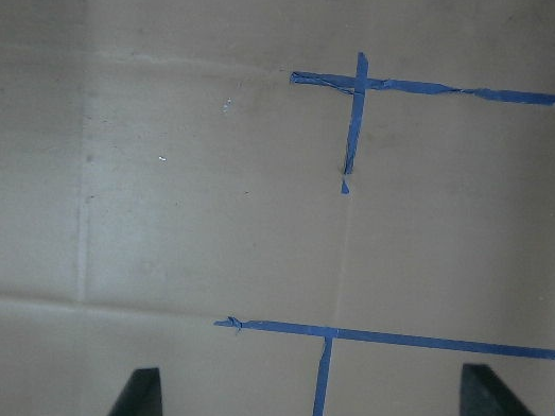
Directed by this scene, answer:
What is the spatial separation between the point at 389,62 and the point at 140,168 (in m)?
0.25

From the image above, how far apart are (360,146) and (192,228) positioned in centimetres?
17.6

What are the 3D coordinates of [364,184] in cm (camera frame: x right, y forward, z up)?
(8.1, 46.1, 2.2)

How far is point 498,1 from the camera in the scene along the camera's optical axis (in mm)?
429

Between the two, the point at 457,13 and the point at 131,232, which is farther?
the point at 131,232

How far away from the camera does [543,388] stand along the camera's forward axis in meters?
0.49

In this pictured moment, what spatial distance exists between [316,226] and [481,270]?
0.16 meters

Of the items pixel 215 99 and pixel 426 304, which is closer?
pixel 215 99

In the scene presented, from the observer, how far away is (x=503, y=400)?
123mm

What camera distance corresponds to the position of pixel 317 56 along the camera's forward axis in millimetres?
441

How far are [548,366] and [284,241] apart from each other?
28.8cm

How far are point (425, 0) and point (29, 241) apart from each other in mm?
431

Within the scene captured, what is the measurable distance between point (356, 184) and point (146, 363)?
0.28 metres

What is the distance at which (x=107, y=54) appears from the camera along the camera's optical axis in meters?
0.44

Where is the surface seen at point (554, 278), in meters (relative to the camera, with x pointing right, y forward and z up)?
(0.264, 0.474, -0.067)

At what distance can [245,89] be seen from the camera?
44.8cm

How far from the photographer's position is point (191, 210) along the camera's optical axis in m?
0.47

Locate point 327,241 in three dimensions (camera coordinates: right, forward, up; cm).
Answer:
(4.8, 47.2, -3.2)

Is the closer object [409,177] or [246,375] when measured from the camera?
[409,177]

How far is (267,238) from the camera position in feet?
1.55

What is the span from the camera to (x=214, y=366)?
498mm
